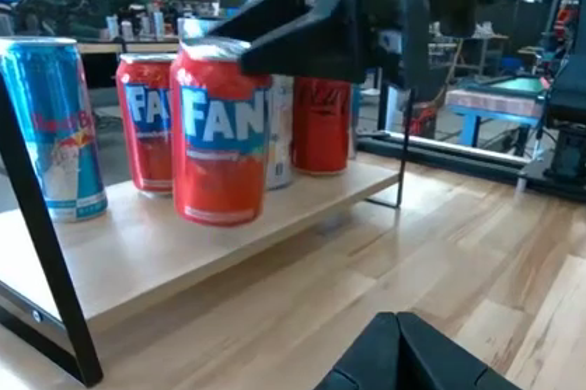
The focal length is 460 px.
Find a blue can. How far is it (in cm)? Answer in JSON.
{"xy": [39, 63], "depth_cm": 31.5}
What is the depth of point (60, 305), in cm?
23.7
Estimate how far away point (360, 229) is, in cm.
50.6
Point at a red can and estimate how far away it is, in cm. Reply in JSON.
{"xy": [320, 94], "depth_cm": 46.0}
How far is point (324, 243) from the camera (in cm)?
46.6
